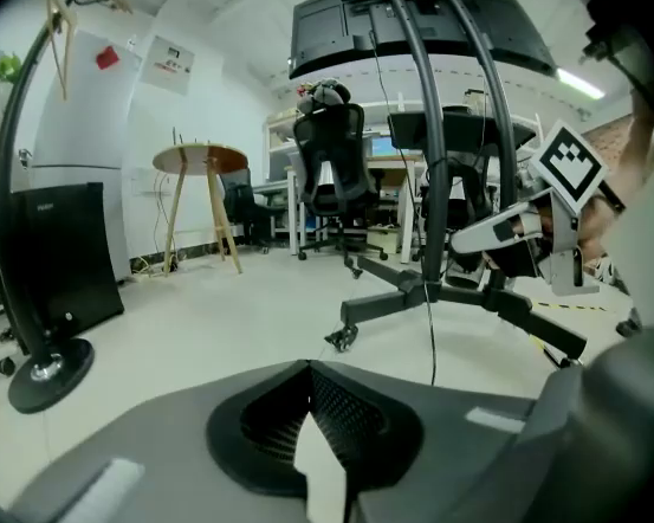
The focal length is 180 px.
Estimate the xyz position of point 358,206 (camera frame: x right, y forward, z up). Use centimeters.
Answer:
(21.3, 116.3, 36.2)

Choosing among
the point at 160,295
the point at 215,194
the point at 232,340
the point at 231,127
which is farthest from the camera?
the point at 231,127

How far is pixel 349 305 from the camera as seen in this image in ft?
1.17

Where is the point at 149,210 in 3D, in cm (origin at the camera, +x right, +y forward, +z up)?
(-133.3, 96.3, 42.8)

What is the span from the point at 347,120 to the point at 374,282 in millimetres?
994

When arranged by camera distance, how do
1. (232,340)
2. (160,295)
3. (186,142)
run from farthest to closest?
(186,142), (160,295), (232,340)

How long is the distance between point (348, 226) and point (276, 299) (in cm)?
211.2

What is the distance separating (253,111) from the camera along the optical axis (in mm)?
2096

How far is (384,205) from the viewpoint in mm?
2391

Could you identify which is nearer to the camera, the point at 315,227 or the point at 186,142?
the point at 186,142

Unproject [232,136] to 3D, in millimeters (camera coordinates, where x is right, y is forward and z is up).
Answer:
(-1082, 1737, 1527)

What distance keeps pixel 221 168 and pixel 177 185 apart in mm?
321

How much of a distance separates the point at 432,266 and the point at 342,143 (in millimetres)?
1003

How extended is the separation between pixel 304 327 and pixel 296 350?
0.10m

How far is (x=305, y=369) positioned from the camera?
0.09 metres

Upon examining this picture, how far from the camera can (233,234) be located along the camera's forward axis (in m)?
2.13

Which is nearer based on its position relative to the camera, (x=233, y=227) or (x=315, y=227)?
(x=233, y=227)

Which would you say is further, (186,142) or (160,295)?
(186,142)

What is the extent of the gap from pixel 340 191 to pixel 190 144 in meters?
0.86

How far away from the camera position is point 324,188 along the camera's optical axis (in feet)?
3.73

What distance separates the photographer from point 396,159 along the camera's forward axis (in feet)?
3.71

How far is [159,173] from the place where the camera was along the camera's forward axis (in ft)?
3.23

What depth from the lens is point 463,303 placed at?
440 mm
